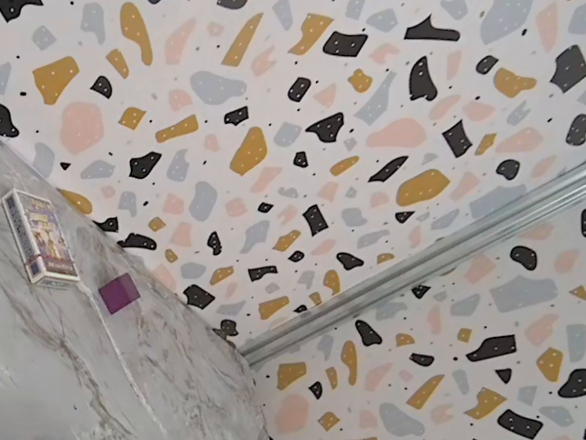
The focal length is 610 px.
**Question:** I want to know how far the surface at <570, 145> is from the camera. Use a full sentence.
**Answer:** Measured from the camera, the surface at <570, 145> is 94.2 centimetres away.

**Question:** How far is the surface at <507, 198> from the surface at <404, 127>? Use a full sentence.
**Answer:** distance from the surface at <507, 198> to the surface at <404, 127> is roughly 23.6 centimetres

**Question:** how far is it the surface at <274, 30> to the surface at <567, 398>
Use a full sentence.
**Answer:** The surface at <274, 30> and the surface at <567, 398> sit about 54.0 centimetres from each other.

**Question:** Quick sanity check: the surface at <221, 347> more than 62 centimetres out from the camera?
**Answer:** yep

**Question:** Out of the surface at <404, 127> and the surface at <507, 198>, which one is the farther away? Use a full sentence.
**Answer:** Of the two, the surface at <404, 127> and the surface at <507, 198>, the farther is the surface at <507, 198>.

